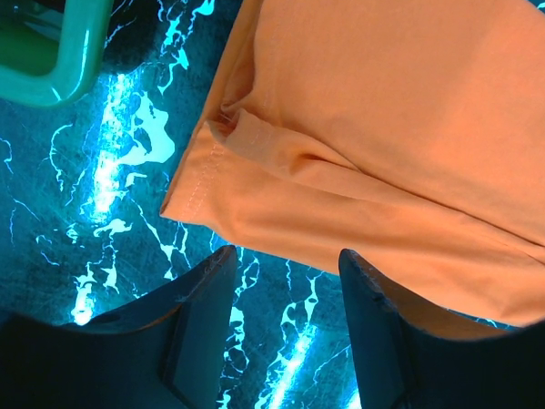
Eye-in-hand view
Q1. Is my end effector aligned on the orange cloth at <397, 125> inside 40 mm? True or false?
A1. False

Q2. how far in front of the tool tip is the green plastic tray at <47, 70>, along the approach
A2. Approx. 3.9 cm

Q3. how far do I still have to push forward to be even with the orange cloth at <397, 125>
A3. Approx. 10.2 cm

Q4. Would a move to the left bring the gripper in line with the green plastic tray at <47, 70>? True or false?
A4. True

